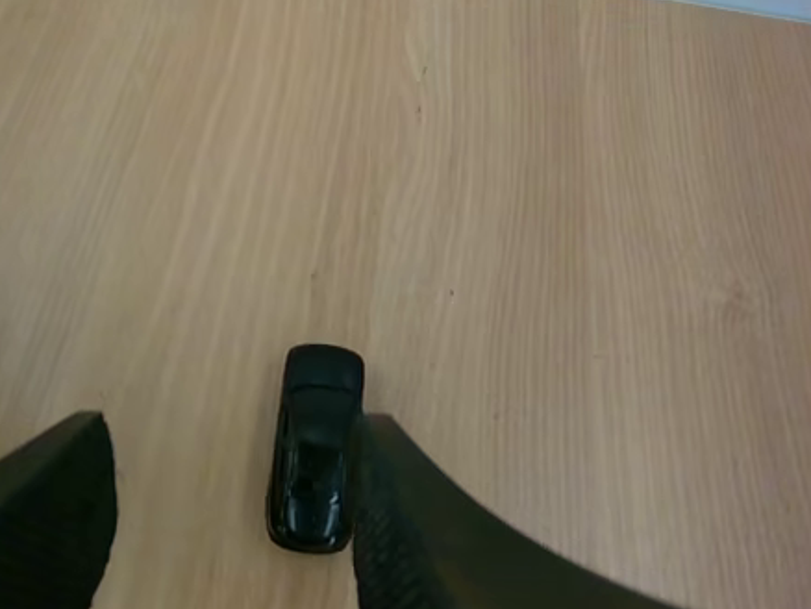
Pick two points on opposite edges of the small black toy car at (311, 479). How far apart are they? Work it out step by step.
True size ≈ 6.6 cm
Edge pixels: (306, 552), (323, 345)
Apparent size = √((323 - 306)² + (552 - 345)²) = 208 px
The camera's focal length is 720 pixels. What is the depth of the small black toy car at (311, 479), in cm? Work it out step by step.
Depth = focal length × true size / apparent size = 720 × 6.6 / 208 = 22.8 cm
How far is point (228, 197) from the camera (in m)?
0.29
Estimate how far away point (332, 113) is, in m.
0.31
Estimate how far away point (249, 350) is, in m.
0.26
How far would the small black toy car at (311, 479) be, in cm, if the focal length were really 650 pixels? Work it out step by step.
Depth = focal length × true size / apparent size = 650 × 6.6 / 208 = 20.6 cm
